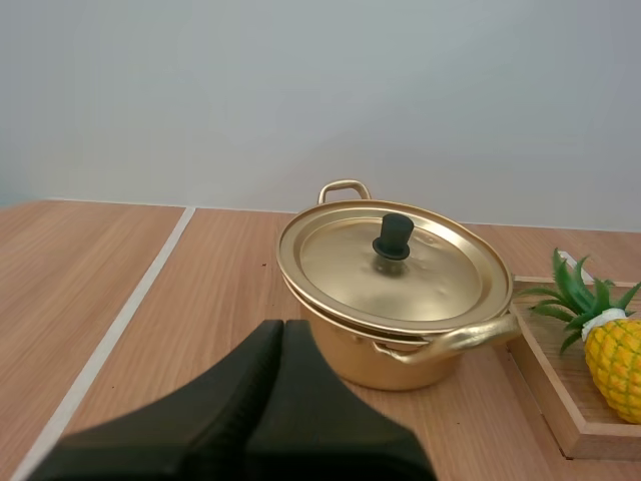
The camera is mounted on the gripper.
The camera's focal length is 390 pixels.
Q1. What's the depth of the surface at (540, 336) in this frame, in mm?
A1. 319 mm

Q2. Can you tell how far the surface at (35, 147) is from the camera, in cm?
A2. 45.1 cm

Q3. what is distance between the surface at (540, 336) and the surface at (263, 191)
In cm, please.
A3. 33.3 cm

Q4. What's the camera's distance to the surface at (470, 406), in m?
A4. 0.268 m

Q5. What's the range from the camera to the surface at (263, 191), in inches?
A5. 19.0 in

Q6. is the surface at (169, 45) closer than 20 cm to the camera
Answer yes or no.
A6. No

